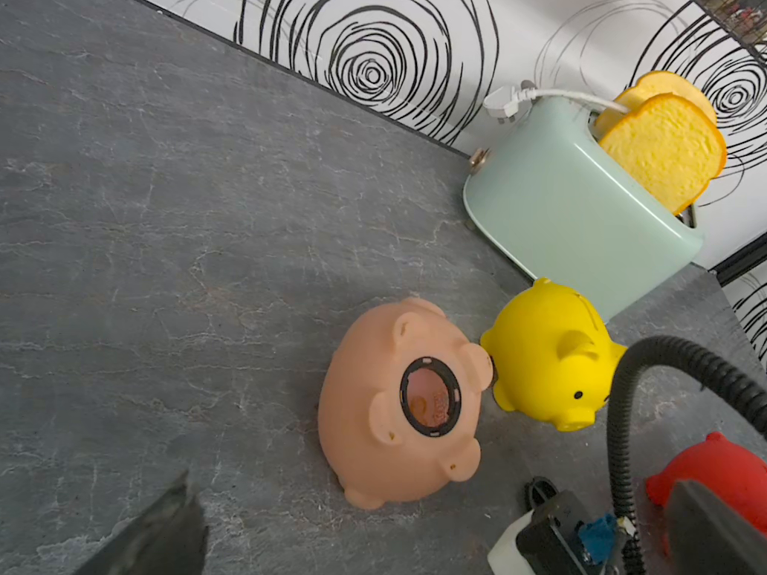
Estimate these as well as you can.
1. Relative position in the image: is the pale pink piggy bank seen at column 410, row 376 right or left of the yellow piggy bank seen at column 549, row 345? Answer in JSON.
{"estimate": "left"}
2. do the fingertips undershoot the pale pink piggy bank seen at column 410, row 376 when the gripper goes 10 inches forward? Answer in JSON.
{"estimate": false}
